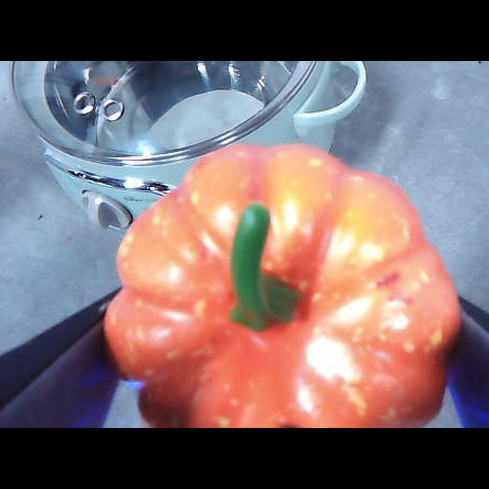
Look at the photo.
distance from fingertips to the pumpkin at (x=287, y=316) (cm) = 4
